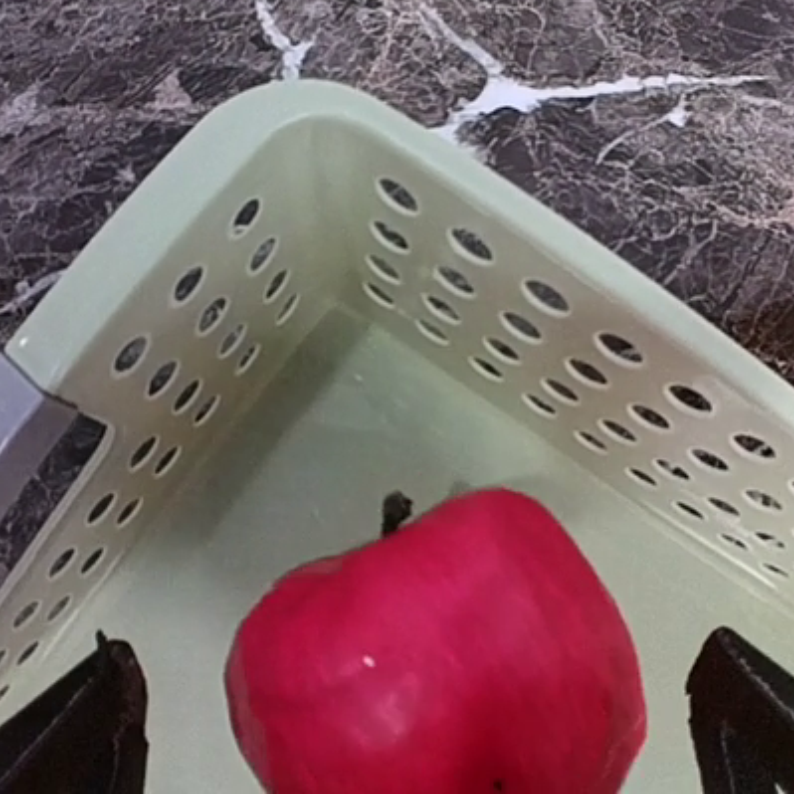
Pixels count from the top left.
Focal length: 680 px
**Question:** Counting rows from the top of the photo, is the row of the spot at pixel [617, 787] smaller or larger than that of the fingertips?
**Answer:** Larger.

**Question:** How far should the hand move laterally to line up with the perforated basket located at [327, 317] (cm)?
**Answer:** Left by 2.3cm.

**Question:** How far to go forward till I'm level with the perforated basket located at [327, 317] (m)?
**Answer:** Around 0.099m.

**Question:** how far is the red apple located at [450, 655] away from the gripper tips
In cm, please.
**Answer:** Around 1.0cm.

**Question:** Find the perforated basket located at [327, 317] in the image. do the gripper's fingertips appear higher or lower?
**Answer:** Lower.

